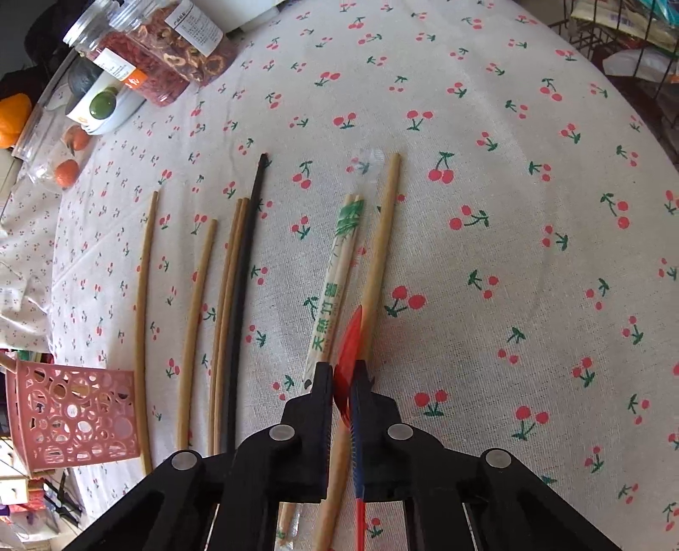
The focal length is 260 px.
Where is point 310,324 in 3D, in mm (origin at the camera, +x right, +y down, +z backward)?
(-14, 19, -148)

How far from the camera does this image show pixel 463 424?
111 mm

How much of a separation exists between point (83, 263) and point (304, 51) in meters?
0.309

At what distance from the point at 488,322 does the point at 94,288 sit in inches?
12.91

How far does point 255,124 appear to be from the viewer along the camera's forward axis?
19.0 centimetres

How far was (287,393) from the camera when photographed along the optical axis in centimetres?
14.4

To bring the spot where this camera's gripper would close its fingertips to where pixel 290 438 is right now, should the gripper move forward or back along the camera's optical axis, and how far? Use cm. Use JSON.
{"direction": "back", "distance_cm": 5.4}

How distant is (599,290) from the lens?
0.319 ft

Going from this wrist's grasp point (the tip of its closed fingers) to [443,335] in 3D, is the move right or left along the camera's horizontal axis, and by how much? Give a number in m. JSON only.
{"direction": "right", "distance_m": 0.041}

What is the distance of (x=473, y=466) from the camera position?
0.219ft

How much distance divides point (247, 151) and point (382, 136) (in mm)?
92

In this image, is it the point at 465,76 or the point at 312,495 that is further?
the point at 465,76

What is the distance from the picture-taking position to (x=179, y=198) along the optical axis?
0.205 metres

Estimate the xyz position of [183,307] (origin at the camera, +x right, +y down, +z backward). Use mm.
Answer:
(-101, 15, -182)

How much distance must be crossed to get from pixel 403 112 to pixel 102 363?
0.308 m

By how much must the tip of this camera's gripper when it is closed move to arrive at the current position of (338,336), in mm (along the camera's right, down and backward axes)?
(-2, -13, -9)

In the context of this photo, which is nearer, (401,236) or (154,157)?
(401,236)

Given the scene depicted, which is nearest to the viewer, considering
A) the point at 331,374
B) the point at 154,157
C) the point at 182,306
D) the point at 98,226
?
the point at 331,374

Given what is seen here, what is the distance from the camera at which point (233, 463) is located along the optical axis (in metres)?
0.065

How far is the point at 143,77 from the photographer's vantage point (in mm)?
204

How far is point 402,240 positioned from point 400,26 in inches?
6.61

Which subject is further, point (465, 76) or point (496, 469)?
point (465, 76)

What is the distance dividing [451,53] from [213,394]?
0.250m

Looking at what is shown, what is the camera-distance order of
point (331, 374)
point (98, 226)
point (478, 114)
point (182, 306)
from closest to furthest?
point (331, 374)
point (478, 114)
point (182, 306)
point (98, 226)

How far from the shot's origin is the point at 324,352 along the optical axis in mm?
137

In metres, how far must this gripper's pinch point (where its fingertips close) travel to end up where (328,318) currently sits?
0.024

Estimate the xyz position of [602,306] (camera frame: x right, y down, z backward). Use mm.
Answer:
(110, 9, -95)
